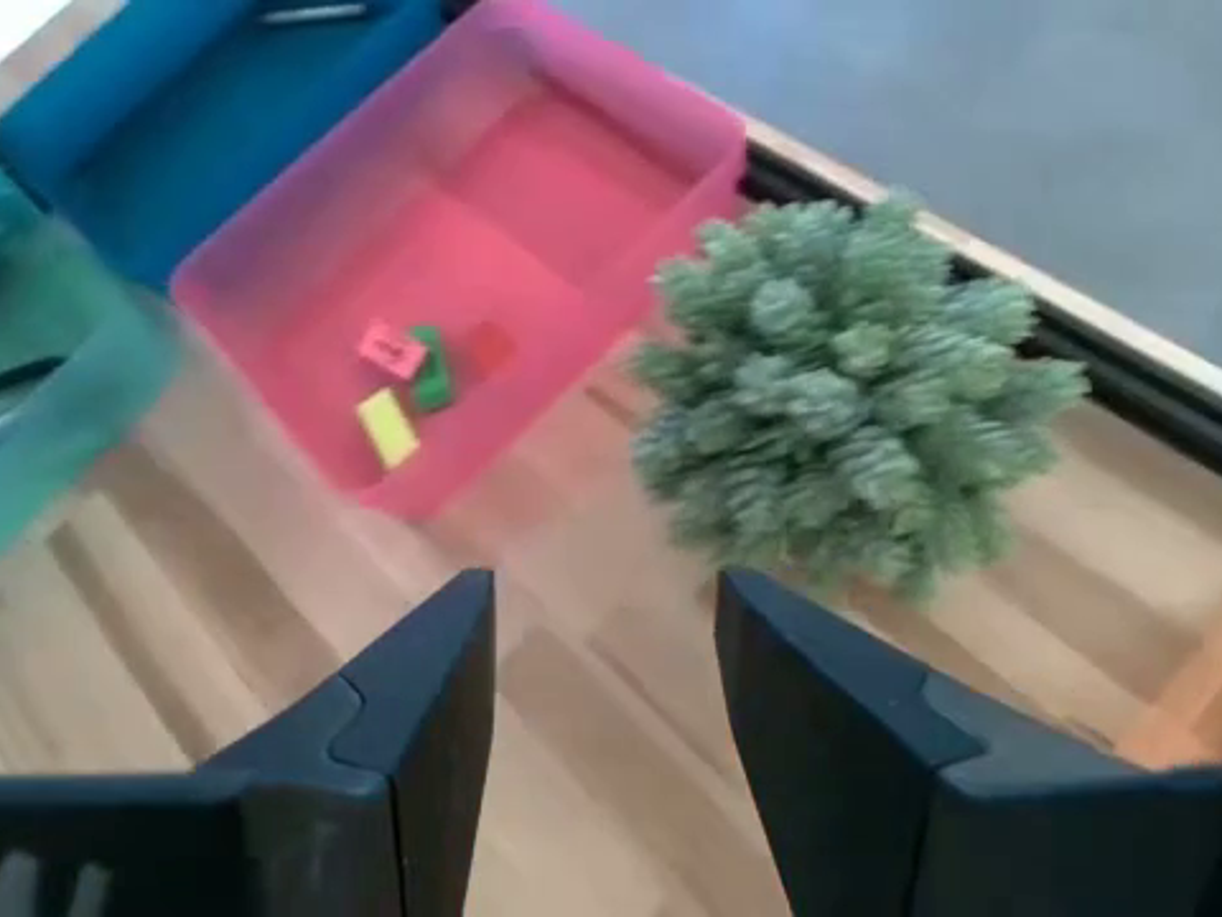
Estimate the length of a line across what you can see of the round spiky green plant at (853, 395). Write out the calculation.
Actual size ≈ 12.9 cm
Opposite edges: (804, 569), (908, 201)
Size in the image = √((908 - 804)² + (569 - 201)²) = 382 px
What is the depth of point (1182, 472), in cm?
34.6
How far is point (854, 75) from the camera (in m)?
1.532
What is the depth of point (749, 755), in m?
0.094
